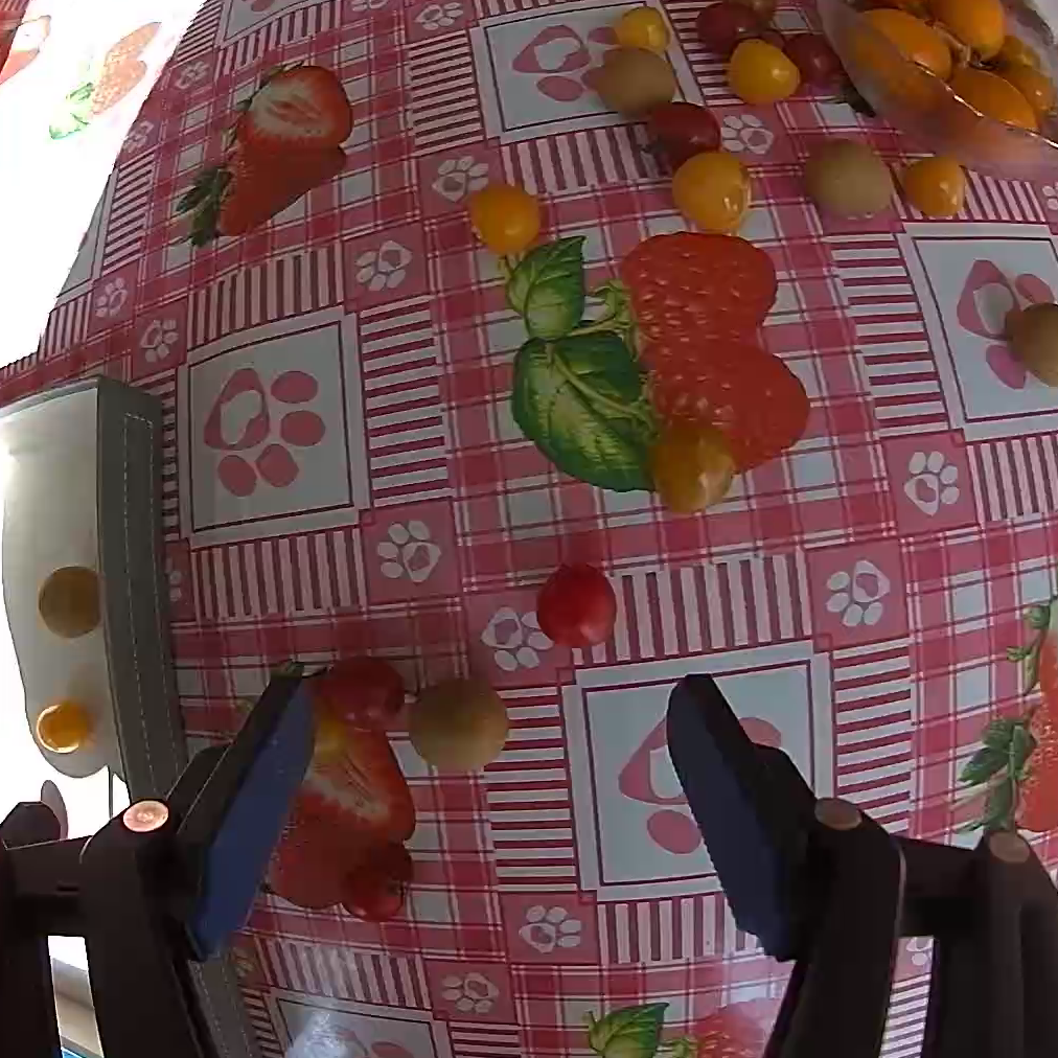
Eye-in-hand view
Determine if the yellow tomato seen at x=502, y=212 sits right or left of the yellow-orange tomato seen at x=757, y=71 in the picture.
A) right
B) left
=> B)
Considering only width, is the red tomato seen at x=577, y=600 too wide to pass between fingers opened to 0.4 inches?
A) Yes
B) No
=> A)
Horizontally in the photo, is the path from the yellow-orange tomato seen at x=757, y=71 to the red tomato seen at x=577, y=600 to the right or to the left?
A) left
B) right
=> A)
Please state whether the yellow tomato seen at x=502, y=212 is down or up from the red tomato seen at x=577, y=600 in the image frame.
A) down
B) up
=> B)
Image question: is the red tomato seen at x=577, y=600 up or down from the yellow-orange tomato seen at x=757, y=71?
A) down
B) up
=> A)
